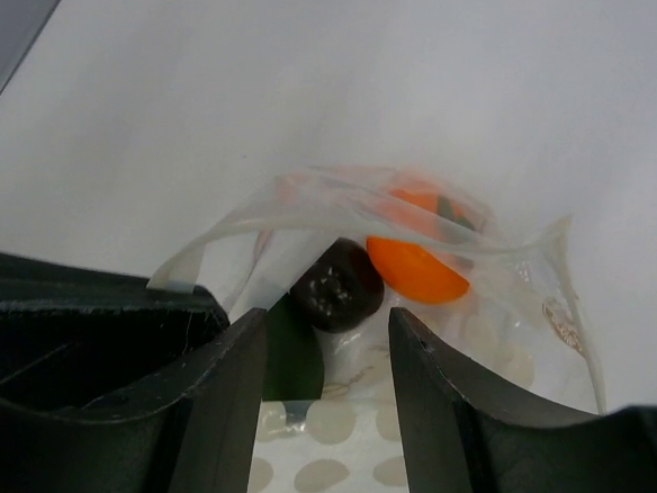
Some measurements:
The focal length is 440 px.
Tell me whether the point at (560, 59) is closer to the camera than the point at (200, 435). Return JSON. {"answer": false}
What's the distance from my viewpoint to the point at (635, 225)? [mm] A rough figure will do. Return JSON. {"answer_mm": 311}
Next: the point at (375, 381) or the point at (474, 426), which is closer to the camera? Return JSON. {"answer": "point at (474, 426)"}
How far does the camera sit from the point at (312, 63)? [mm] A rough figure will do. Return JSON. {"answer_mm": 385}
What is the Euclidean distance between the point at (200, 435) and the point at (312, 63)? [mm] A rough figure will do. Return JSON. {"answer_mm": 362}
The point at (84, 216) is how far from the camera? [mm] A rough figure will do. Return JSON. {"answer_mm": 405}
